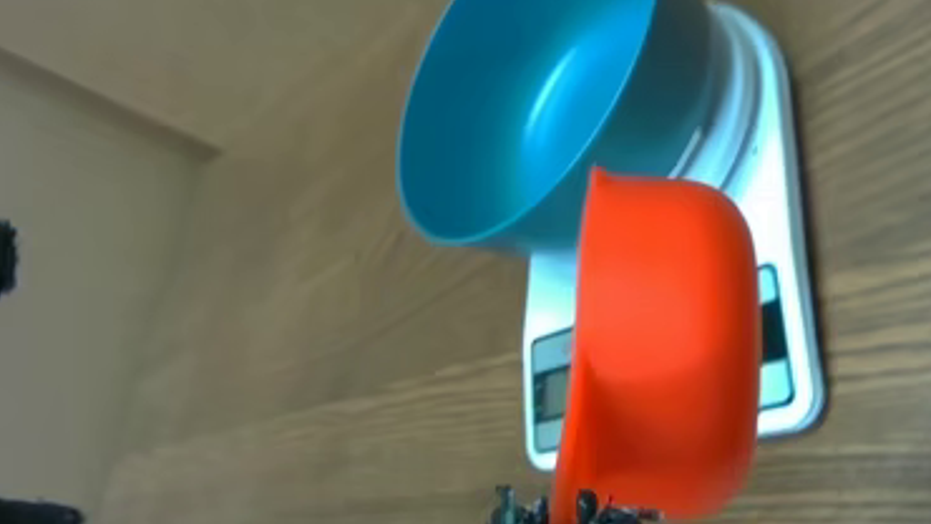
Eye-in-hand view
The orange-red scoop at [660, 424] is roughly 0.029 meters across.
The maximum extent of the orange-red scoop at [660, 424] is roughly 0.053 meters.
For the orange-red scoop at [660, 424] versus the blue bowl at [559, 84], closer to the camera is the orange-red scoop.
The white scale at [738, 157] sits 0.345 meters from the camera.
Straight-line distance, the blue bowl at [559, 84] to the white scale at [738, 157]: 0.120 meters.
